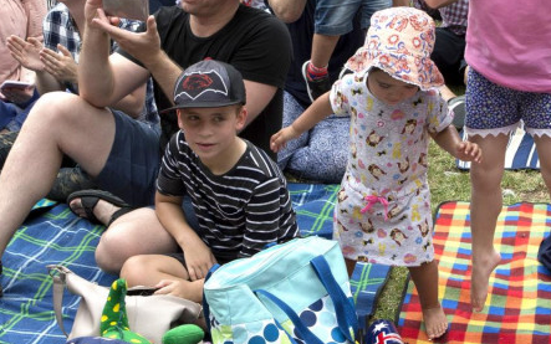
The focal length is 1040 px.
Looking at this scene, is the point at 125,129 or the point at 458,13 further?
the point at 458,13

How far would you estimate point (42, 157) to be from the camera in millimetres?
4537

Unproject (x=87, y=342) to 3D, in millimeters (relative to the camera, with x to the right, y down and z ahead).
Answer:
(-433, 392, 2503)

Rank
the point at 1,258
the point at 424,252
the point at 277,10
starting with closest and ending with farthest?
the point at 424,252, the point at 1,258, the point at 277,10

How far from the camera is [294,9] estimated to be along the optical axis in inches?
223

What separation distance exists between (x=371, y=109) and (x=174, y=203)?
34.6 inches

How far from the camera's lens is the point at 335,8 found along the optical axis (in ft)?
18.2

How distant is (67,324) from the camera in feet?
14.3

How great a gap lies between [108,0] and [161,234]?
0.99 m

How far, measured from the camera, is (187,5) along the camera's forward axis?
458 centimetres

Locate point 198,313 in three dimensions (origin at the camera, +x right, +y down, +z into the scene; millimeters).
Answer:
(-279, 516, 3907)

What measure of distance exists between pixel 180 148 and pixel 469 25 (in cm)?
128

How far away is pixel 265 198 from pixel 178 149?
395mm

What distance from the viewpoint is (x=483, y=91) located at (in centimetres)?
418

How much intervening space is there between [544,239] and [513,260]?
0.22m

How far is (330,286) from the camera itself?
12.1 feet

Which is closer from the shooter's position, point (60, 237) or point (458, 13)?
point (60, 237)

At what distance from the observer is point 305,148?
220 inches

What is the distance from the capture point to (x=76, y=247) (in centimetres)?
493

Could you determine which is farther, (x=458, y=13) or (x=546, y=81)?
(x=458, y=13)

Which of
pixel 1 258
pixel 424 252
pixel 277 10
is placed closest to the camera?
pixel 424 252

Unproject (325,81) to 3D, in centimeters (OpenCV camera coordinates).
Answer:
(28, -50, 573)

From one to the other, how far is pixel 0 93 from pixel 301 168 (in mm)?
1669
